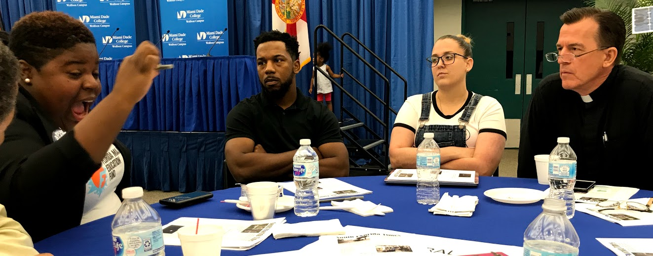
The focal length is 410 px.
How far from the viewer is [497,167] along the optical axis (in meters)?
2.30

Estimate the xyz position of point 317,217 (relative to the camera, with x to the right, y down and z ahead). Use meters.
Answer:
(-0.03, 0.27, 1.25)

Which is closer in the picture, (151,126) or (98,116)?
(98,116)

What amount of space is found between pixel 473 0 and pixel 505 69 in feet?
3.63

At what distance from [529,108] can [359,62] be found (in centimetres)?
329

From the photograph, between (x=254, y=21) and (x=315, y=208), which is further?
(x=254, y=21)

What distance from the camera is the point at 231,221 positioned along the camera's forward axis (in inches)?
47.4

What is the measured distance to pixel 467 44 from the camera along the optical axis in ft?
7.73

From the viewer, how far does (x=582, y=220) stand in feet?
3.84

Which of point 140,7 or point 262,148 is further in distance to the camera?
point 140,7

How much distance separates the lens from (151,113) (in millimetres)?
4523

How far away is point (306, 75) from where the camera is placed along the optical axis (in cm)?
551

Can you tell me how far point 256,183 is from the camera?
1273 mm

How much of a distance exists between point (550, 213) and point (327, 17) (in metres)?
4.89

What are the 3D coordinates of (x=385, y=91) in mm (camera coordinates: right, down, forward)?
(595, -369, 4129)

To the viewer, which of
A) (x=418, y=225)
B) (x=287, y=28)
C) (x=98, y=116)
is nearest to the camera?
(x=98, y=116)

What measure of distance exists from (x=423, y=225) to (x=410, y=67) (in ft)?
13.7

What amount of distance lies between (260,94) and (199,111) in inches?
83.8

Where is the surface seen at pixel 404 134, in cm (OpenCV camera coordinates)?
(43, 3, 227)

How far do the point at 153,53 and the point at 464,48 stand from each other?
1812 millimetres

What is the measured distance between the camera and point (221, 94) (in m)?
4.25

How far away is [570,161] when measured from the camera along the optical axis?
131 centimetres

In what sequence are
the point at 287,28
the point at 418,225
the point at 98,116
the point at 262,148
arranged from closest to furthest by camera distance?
the point at 98,116 → the point at 418,225 → the point at 262,148 → the point at 287,28
